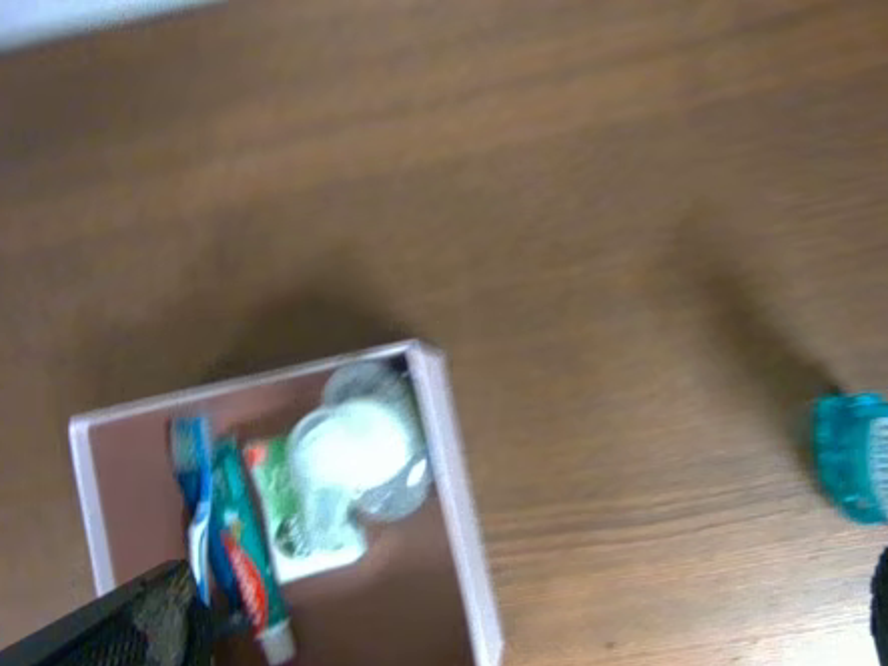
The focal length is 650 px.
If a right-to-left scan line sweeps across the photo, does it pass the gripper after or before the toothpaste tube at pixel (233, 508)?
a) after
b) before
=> b) before
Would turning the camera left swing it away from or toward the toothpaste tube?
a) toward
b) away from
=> a) toward
